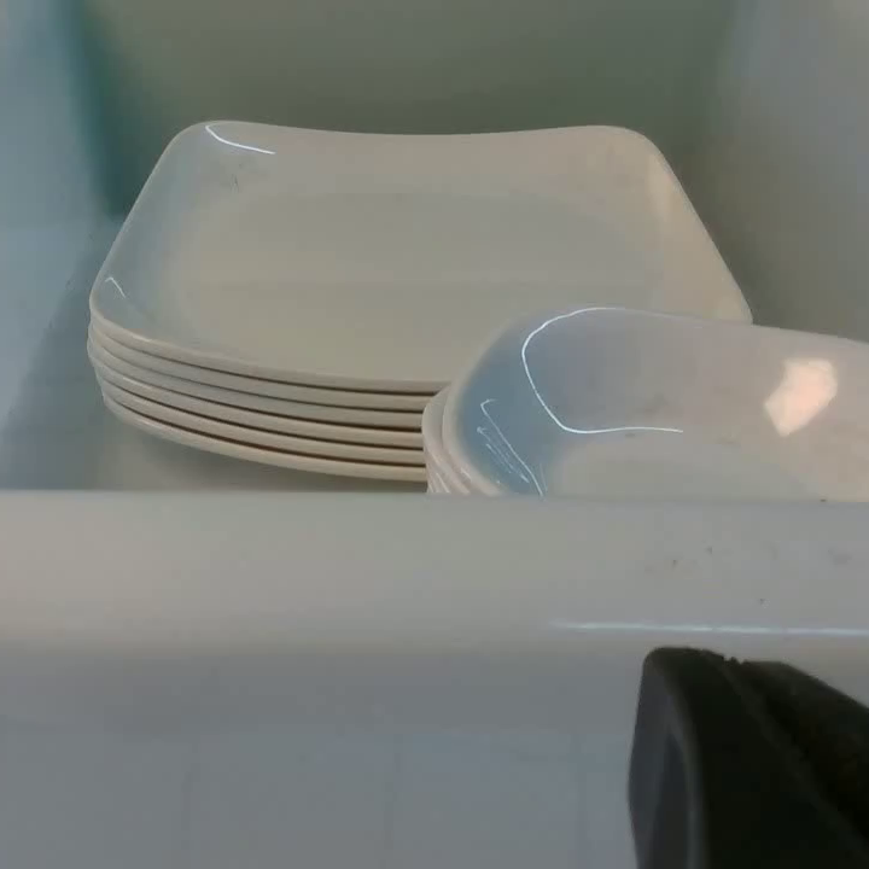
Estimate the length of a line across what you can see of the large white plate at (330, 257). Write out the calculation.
Real size ≈ 24.0 cm
Opposite edges: (109, 254), (722, 262)
Apparent size = √((722 - 109)² + (262 - 254)²) = 613 px
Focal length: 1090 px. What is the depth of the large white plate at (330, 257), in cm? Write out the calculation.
Depth = focal length × real size / apparent size = 1090 × 24.0 / 613 = 42.7 cm
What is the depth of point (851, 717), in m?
0.083
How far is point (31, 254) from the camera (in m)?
0.476
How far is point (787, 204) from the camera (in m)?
0.476
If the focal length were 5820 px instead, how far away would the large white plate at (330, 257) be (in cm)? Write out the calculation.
Depth = focal length × real size / apparent size = 5820 × 24.0 / 613 = 227.9 cm
